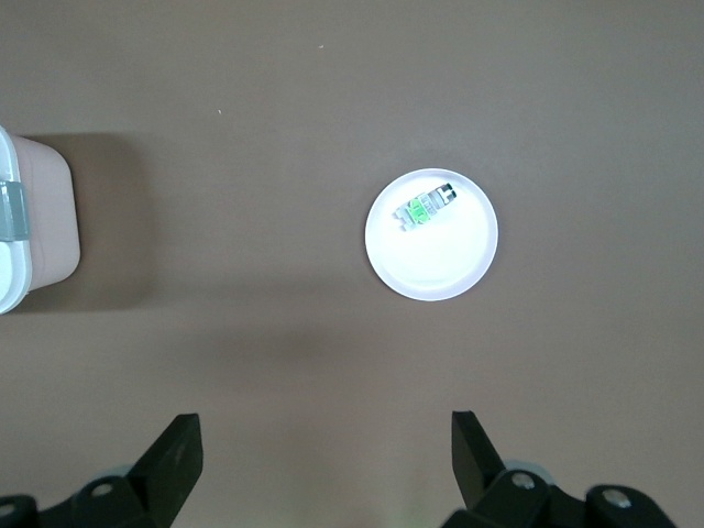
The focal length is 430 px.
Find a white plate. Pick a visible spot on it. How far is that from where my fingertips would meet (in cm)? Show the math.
Where the fingertips would meet: pixel (326, 420), depth ≈ 16.4 cm
White plate: pixel (436, 261), depth ≈ 60.9 cm
Forward = object depth - fingertip depth = 60.9 - 16.4 = 44.5 cm
Right of the fingertips ≈ 12.7 cm
Down from the fingertips ≈ -6.6 cm
Distance = √(forward² + right² + down²) = √(44.5² + 12.7² + (-6.6)²) = 46.7 cm
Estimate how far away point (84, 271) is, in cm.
62.7
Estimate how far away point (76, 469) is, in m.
0.666
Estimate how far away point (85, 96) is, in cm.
59.6
